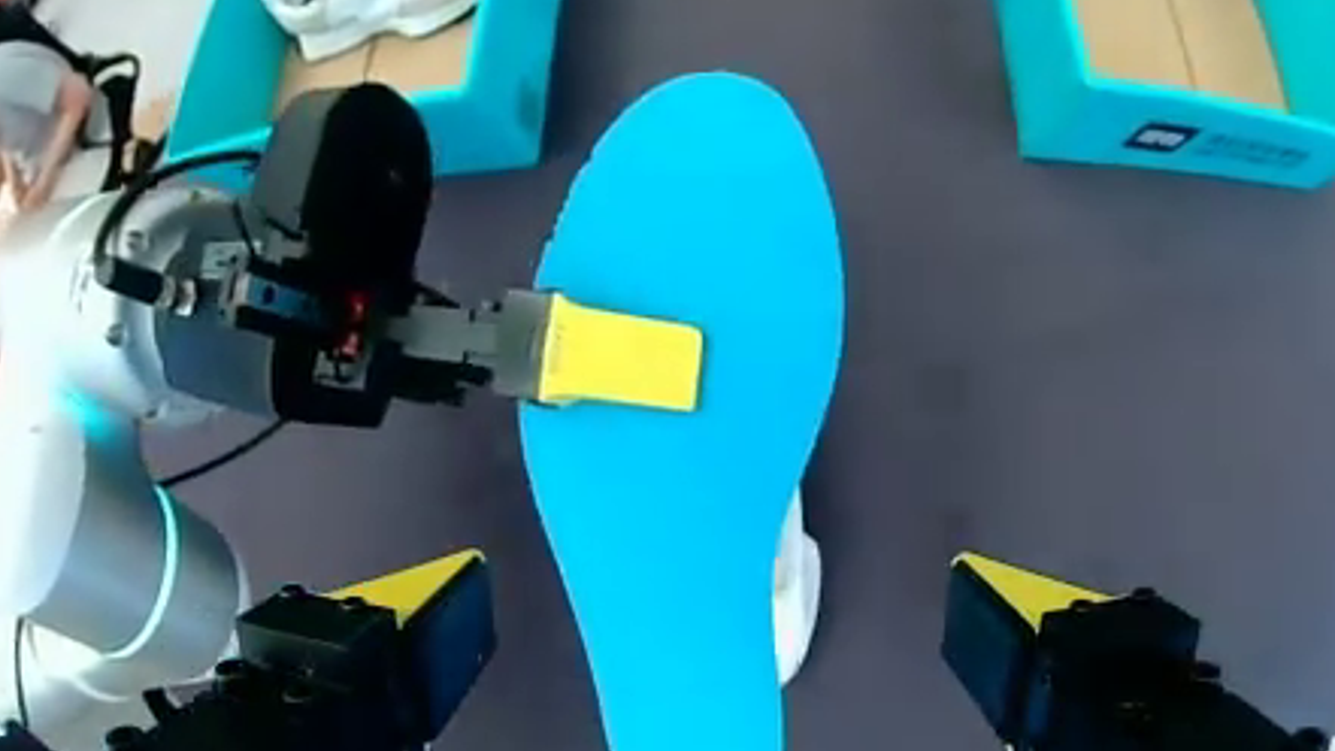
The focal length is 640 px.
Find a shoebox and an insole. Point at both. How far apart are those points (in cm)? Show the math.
Shoebox: at (1179, 34), depth ≈ 46.7 cm
Insole: at (694, 222), depth ≈ 17.6 cm
Gap across the image ≈ 54.1 cm
Depth gap = 46.7 - 17.6 = 29.1 cm
Distance = sqrt(gap across the image^2 + depth gap^2) = sqrt(54.1^2 + 29.1^2) = 61.4 cm
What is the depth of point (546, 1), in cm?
49.8
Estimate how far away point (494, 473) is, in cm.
49.9
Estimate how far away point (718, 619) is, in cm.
16.7
